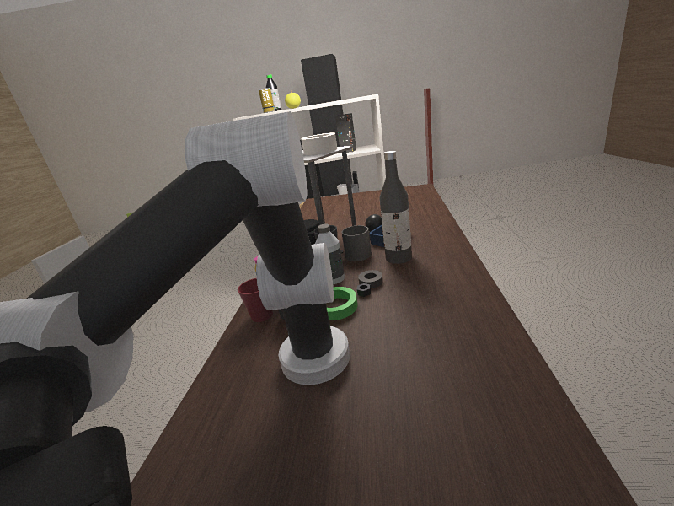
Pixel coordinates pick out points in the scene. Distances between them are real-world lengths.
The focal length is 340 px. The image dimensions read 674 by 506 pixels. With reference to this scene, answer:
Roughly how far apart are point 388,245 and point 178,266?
0.688 m

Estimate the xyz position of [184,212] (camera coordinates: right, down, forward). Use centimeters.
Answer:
(-14.6, -3.9, 32.4)

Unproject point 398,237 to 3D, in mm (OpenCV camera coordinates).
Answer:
(168, -42, 923)

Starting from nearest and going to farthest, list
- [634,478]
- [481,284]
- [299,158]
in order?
[299,158]
[481,284]
[634,478]

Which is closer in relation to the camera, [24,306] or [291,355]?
[24,306]

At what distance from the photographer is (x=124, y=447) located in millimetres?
201

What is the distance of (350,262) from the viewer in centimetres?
100.9

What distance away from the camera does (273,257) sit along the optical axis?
47.4cm

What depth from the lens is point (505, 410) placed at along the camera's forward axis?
0.496m

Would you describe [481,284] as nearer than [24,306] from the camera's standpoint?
No

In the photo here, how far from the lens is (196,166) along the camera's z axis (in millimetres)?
349

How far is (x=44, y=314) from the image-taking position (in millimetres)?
257

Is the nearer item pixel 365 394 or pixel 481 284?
pixel 365 394

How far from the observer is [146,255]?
1.004 ft

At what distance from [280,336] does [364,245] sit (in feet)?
1.263

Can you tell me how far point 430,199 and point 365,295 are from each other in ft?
2.505

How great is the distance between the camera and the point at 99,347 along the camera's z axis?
29.7 cm

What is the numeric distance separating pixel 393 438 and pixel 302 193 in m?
0.364

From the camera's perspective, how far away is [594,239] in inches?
93.12

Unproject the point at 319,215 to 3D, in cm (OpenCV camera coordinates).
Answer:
(-5.4, -11.8, 107.2)

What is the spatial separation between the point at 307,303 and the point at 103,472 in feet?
1.278

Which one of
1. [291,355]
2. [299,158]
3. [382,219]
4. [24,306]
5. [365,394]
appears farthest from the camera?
[382,219]

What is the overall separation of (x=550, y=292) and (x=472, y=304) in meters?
1.483
